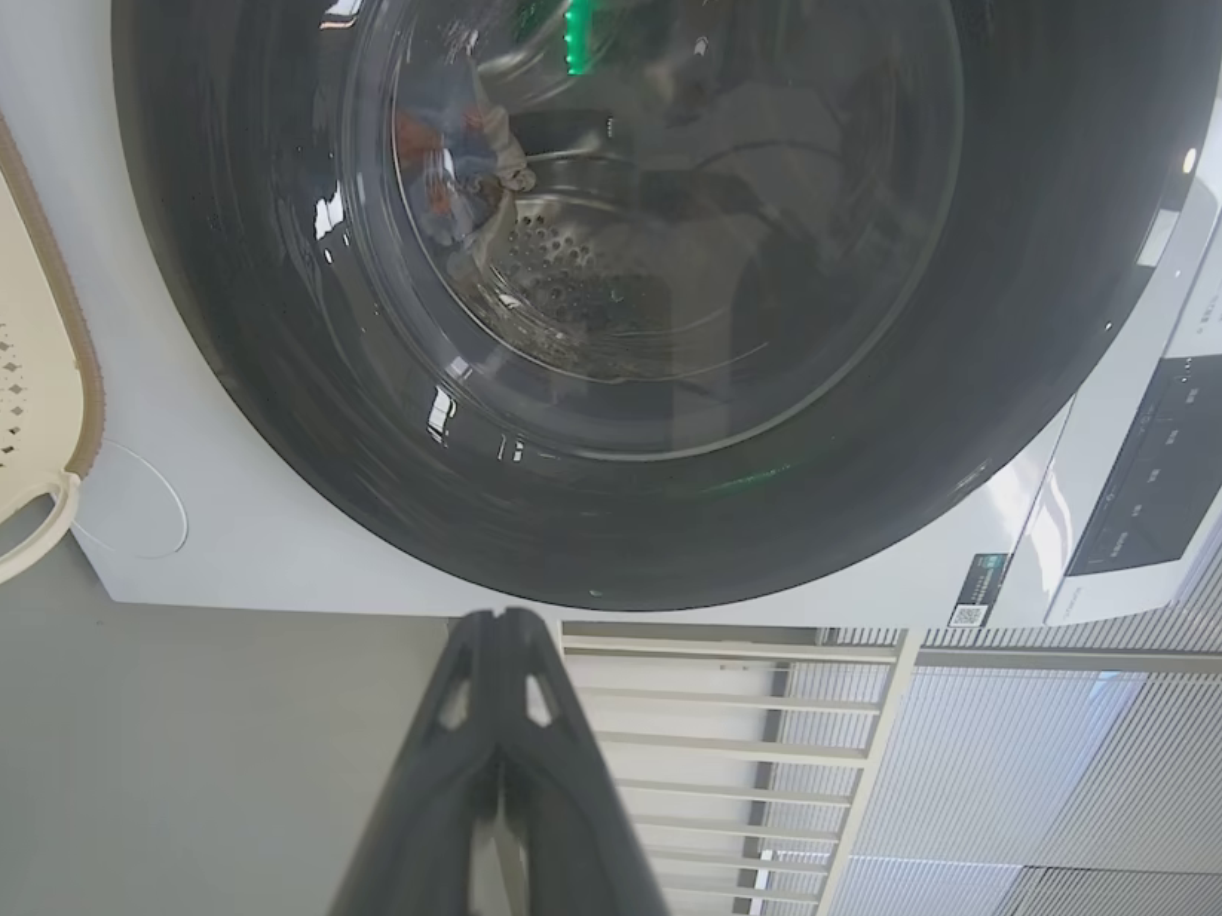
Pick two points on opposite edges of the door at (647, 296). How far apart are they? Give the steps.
True size ≈ 43.6 cm
Edges: (172, 296), (1139, 296)
Size in pixels = 1139 - 172 = 967 px
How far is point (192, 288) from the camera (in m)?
0.363
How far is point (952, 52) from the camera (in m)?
0.301
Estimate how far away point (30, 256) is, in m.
0.398
